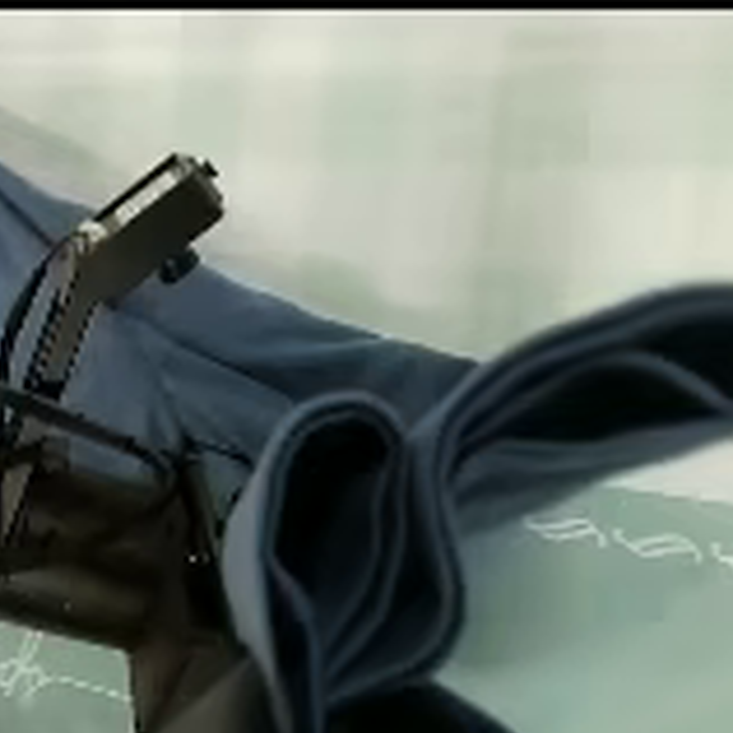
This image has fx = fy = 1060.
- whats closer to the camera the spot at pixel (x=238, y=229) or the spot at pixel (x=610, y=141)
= spot at pixel (x=610, y=141)
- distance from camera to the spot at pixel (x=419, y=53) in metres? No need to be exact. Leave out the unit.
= 0.45
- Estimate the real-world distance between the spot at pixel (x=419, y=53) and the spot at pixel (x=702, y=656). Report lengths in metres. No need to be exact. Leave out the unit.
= 0.26
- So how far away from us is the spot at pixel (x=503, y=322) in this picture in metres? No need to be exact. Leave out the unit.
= 0.43
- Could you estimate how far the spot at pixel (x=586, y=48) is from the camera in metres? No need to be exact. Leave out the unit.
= 0.42
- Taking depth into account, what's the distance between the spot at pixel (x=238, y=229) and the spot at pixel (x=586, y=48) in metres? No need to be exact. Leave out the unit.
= 0.17
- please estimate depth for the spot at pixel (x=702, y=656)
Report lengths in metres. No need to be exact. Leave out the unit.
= 0.39
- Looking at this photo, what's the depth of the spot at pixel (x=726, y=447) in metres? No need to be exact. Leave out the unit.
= 0.40
